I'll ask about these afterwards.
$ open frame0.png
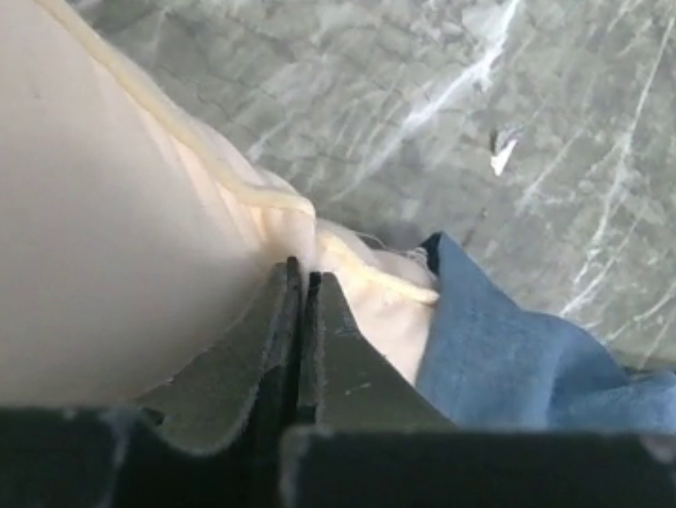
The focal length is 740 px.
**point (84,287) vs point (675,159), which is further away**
Point (675,159).

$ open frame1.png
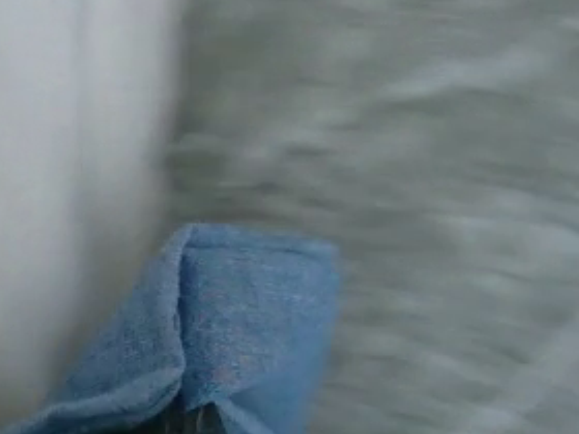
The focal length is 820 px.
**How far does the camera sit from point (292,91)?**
About 10.3 inches.

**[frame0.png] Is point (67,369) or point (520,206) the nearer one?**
The nearer one is point (67,369).

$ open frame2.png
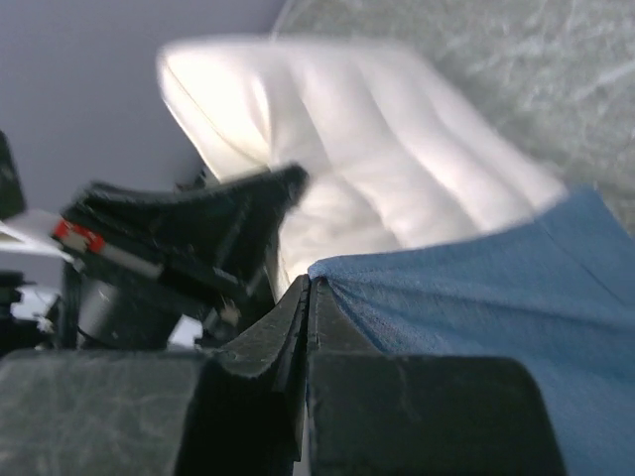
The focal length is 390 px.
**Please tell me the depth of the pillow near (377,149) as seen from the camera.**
The pillow near (377,149) sits about 11.6 inches away.

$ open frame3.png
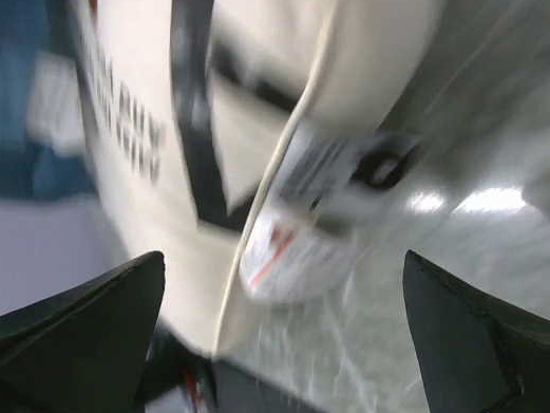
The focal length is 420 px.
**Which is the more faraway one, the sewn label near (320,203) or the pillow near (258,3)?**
My answer is the sewn label.

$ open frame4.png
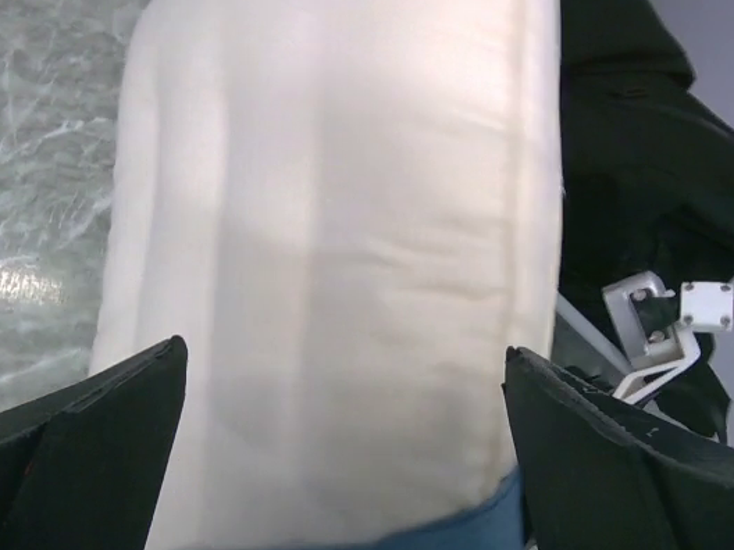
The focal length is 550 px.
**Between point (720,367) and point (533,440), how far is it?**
approx 25.1 inches

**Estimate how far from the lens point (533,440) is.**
It's about 4.9 inches away.

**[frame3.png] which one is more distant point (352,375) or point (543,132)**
Point (352,375) is farther.

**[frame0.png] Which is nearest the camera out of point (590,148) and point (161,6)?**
Point (161,6).

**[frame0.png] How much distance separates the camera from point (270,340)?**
Point (270,340) sits about 4.2 inches away.

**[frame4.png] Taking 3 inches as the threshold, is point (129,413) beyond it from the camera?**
Yes.

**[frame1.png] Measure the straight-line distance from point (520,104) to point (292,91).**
About 2.7 inches.

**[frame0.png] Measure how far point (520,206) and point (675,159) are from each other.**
Roughly 4.8 inches in a straight line.

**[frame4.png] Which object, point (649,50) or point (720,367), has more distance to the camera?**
Point (720,367) is further away.

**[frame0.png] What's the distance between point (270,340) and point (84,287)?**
approx 3.1 inches

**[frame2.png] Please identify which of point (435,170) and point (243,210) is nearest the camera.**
Point (243,210), it seems.

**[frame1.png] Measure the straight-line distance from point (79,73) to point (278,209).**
Close to 3.0 inches.

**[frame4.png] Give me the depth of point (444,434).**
Maybe 7.1 inches.

